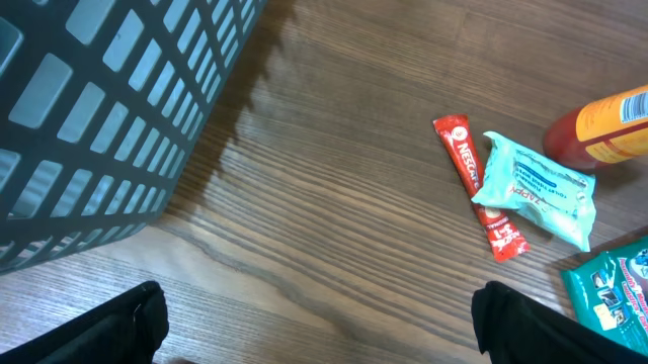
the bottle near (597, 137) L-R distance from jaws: Right 0.238 meters
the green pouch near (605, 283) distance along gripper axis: 0.168 meters
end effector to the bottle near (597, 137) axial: 0.202 meters
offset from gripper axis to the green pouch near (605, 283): Right 0.270 meters and down 0.153 meters
